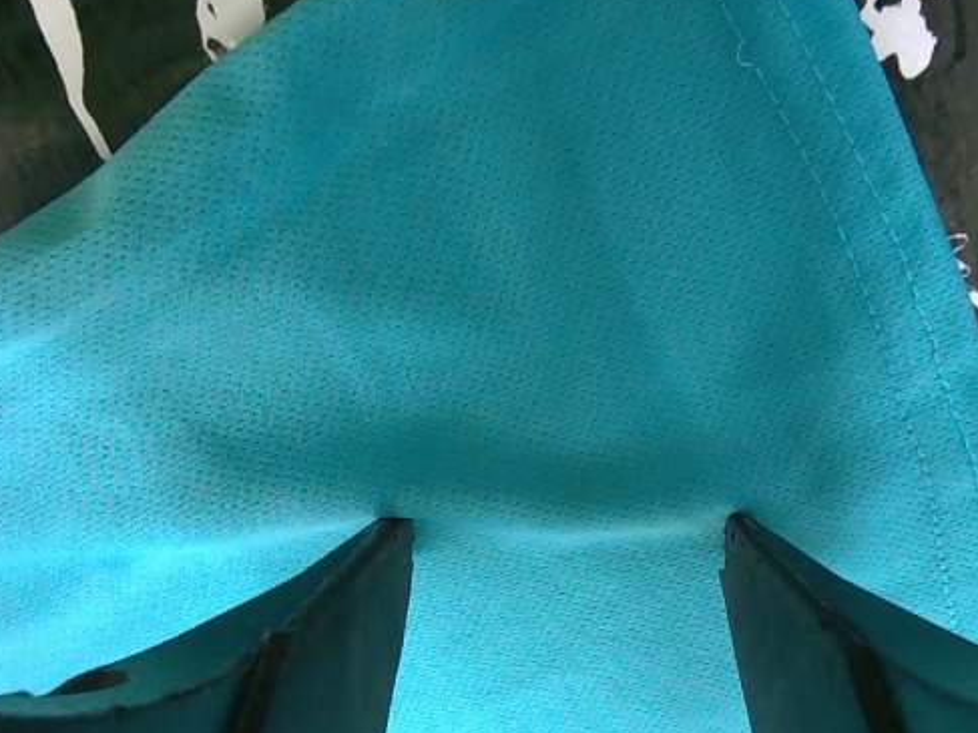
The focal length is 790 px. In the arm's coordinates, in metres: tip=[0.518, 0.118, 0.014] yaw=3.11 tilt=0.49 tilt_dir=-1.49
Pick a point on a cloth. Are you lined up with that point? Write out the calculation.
Cloth: at (539, 252)
Going straight down, the gripper lands at: (562, 532)
Gap right in the picture: about -0.004 m
Gap up in the picture: about 0.053 m
Picture right, in the arm's axes = (cos(yaw), sin(yaw)) = (cos(3.11), sin(3.11)) = (-1.000, 0.032)
Picture up, in the arm's axes = (-sin(yaw), cos(yaw)) = (-0.032, -1.000)
Move = gap right * picture right + gap up * picture up = -0.004 * (-1.000, 0.032) + 0.053 * (-0.032, -1.000) = (0.002, -0.053) m
New position = tip + move = (0.518, 0.118) + (0.002, -0.053) = (0.520, 0.065) m
Distance to move = sqrt(0.002^2 + (-0.053)^2) = 0.053 m
Lined up (within 0.02 m)? 0.053 >= 0.02, so no
